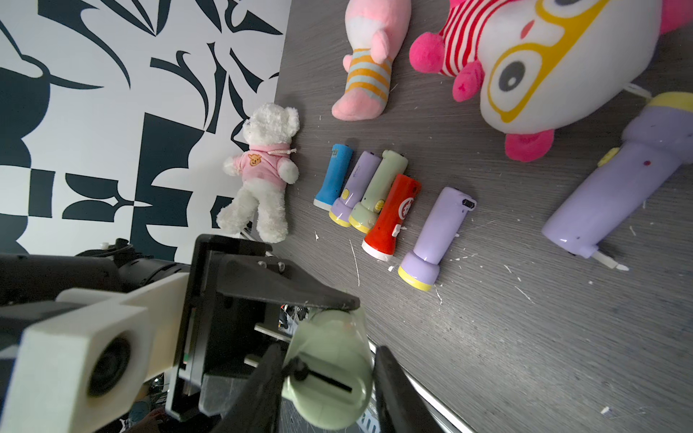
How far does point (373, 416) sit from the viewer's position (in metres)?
0.368

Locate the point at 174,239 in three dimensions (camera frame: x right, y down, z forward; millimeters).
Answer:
(-448, 54, 684)

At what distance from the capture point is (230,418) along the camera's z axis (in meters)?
0.060

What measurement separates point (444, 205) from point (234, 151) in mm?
639

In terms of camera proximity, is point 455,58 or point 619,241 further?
point 455,58

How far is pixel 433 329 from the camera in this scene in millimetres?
322

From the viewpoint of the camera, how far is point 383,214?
0.346 m

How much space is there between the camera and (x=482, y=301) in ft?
0.921

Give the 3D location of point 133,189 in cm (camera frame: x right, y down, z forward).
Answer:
(-49.5, -6.6, 59.9)

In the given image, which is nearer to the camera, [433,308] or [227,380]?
[227,380]

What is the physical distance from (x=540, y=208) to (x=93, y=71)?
31.97 inches

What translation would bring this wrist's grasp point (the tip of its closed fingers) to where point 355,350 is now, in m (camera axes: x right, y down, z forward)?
(0.008, -0.001, 0.003)

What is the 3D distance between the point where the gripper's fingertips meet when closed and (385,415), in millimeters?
26

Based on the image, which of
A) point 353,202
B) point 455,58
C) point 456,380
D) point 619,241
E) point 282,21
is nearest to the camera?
point 619,241

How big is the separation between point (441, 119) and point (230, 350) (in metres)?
0.348

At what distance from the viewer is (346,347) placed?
9.8cm

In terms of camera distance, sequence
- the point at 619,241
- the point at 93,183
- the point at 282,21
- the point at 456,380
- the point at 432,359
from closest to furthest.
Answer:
the point at 619,241 < the point at 456,380 < the point at 432,359 < the point at 93,183 < the point at 282,21

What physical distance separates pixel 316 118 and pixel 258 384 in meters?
0.554

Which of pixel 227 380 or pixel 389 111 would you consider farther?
pixel 389 111

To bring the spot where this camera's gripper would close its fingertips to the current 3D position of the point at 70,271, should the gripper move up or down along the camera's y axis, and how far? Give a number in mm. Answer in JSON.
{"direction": "up", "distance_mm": 20}

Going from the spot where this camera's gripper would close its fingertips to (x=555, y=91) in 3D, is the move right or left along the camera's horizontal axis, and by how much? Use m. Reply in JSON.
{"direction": "right", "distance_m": 0.174}

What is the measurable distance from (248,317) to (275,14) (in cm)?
81.3

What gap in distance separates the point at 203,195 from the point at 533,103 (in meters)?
0.741

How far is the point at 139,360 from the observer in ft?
0.335

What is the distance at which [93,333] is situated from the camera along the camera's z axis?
0.261 feet

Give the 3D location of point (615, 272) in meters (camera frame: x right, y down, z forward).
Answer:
(0.242, 0.043, 0.208)

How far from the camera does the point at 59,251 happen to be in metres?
0.544
